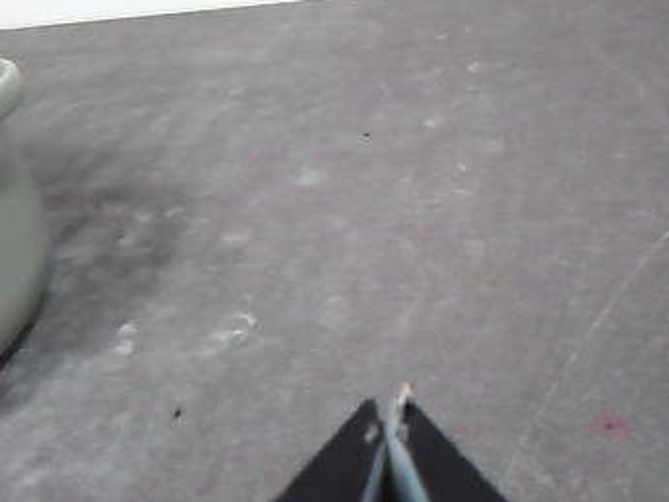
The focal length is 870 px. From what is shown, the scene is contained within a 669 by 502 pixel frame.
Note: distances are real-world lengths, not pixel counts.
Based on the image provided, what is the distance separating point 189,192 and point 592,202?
22.1 centimetres

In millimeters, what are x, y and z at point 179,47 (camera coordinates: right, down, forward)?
(-125, -165, 719)

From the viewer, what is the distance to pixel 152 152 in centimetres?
55.1

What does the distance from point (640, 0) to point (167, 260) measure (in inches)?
15.92

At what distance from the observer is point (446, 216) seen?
42.1cm

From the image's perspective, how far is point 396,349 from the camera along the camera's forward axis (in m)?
0.34

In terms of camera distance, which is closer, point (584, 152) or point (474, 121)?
point (584, 152)

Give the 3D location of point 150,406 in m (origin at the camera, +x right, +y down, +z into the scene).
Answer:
(-0.071, 0.060, 0.343)

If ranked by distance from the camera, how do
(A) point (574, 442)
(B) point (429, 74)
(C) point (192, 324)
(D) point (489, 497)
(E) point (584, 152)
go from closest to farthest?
(D) point (489, 497) < (A) point (574, 442) < (C) point (192, 324) < (E) point (584, 152) < (B) point (429, 74)

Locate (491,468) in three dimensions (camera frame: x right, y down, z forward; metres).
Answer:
(0.051, 0.071, 0.282)

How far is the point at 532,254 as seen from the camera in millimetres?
380

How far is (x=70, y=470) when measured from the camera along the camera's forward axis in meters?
0.32

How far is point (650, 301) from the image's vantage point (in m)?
0.34

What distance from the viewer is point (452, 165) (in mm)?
464

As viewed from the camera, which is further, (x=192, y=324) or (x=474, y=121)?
(x=474, y=121)

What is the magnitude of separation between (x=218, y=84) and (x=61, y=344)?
11.55 inches

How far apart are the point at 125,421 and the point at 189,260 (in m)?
0.11

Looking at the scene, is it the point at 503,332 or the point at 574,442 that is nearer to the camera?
the point at 574,442

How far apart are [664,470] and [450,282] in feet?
0.43

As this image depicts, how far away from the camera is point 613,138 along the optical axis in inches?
17.93

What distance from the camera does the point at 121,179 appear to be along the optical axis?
0.53 m

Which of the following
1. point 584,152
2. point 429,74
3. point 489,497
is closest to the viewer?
point 489,497

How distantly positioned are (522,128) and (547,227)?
0.348 ft
